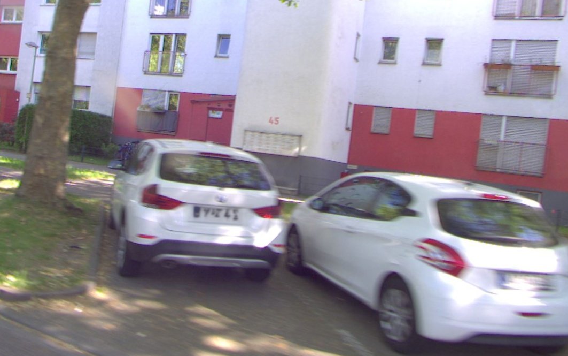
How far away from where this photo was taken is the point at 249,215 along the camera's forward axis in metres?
5.56

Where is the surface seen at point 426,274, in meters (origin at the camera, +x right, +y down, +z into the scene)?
(1.14, 0.75, 4.38)

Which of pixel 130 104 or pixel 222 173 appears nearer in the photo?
pixel 222 173

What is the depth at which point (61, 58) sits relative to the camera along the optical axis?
7613 millimetres

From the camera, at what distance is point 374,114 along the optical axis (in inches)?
867

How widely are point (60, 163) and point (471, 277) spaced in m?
6.09

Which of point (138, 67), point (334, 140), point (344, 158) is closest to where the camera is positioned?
point (334, 140)

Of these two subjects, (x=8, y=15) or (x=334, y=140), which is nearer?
(x=334, y=140)

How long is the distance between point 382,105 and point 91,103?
48.9 ft

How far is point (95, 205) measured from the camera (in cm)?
1006

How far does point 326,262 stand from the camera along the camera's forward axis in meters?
6.05

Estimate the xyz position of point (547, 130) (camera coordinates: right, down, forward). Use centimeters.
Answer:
(950, -166, 1991)

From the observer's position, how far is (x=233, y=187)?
600 centimetres

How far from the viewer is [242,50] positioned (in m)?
19.4

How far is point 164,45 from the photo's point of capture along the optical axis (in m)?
29.5

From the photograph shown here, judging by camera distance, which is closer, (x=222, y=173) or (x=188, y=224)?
(x=188, y=224)

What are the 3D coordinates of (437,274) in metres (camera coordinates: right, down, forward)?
(1.21, 0.74, 4.33)

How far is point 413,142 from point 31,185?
16460 millimetres

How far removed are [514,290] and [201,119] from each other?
21439mm

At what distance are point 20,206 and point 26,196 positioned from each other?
0.62 feet

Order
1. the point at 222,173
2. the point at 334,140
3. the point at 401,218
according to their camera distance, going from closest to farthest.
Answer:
the point at 401,218 < the point at 222,173 < the point at 334,140

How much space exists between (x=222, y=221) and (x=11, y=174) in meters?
11.1

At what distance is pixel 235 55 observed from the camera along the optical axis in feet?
79.2
